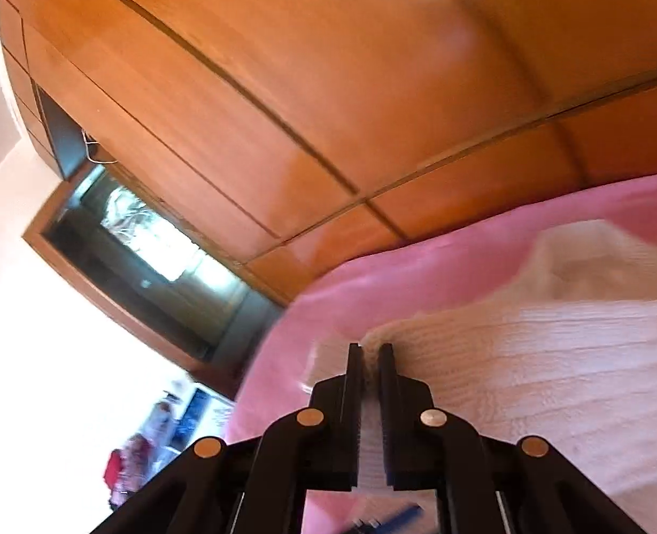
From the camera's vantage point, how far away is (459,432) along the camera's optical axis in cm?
6.7

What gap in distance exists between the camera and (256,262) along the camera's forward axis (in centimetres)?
104.7

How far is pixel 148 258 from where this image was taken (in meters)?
2.752

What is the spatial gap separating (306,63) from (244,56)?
115mm

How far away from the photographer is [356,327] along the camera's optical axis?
0.557 metres

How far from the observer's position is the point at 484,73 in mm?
312

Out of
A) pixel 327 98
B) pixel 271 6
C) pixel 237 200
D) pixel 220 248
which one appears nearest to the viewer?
pixel 271 6

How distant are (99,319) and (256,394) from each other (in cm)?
180.8

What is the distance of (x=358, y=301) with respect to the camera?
0.606m

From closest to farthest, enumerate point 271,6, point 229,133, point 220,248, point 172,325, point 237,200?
point 271,6, point 229,133, point 237,200, point 220,248, point 172,325

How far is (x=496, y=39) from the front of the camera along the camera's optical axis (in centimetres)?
26.5

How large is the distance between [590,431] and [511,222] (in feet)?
1.050

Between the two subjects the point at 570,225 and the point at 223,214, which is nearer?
the point at 570,225

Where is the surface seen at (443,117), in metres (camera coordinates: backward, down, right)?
(-0.396, -0.206, 0.154)

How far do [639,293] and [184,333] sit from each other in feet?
10.154

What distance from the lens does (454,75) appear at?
335 millimetres

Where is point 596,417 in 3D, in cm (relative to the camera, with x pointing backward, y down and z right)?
(-15.0, 10.4, 18.0)

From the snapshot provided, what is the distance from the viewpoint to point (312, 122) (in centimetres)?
50.8

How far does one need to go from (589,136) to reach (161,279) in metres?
3.146

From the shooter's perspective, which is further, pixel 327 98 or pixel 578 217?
pixel 327 98

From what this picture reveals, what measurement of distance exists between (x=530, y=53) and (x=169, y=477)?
432 millimetres

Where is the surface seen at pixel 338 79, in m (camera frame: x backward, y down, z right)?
(-0.420, -0.271, 0.008)

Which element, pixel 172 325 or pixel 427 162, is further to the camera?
pixel 172 325
